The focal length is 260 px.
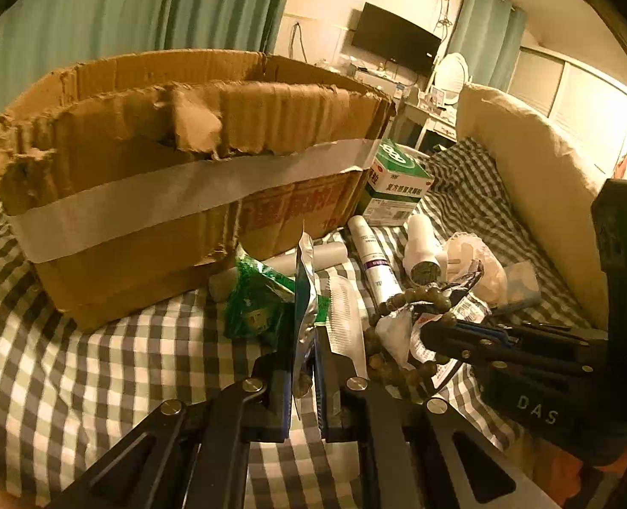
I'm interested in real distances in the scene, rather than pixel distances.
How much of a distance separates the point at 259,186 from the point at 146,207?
6.5 cm

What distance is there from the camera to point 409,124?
1.762 metres

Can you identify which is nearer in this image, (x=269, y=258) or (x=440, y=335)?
(x=440, y=335)

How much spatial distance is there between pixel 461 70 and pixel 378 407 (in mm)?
2538

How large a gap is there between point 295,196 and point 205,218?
68 millimetres

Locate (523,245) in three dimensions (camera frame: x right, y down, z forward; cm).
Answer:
(30.1, -1.7, 28.4)

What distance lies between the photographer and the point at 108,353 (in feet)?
0.390

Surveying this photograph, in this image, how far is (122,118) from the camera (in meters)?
0.063

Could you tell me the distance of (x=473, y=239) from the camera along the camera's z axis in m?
0.245

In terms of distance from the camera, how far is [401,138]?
184.8 centimetres

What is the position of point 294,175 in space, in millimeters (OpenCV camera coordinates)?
(-11, -49, 157)

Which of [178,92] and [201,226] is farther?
[201,226]

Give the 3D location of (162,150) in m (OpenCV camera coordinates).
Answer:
(-0.058, -0.042, 0.084)

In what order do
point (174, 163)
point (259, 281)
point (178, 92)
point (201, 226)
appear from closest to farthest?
1. point (178, 92)
2. point (174, 163)
3. point (201, 226)
4. point (259, 281)

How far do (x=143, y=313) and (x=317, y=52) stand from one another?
2020mm

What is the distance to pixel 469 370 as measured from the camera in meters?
0.187

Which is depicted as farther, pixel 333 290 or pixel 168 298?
pixel 333 290

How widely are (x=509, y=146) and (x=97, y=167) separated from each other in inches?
20.77

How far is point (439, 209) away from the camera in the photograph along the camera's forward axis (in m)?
0.380

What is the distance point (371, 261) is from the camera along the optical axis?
236 mm

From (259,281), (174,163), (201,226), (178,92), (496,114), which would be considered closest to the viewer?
(178,92)

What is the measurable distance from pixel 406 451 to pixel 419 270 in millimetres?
208

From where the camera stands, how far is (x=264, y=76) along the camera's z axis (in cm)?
28.9
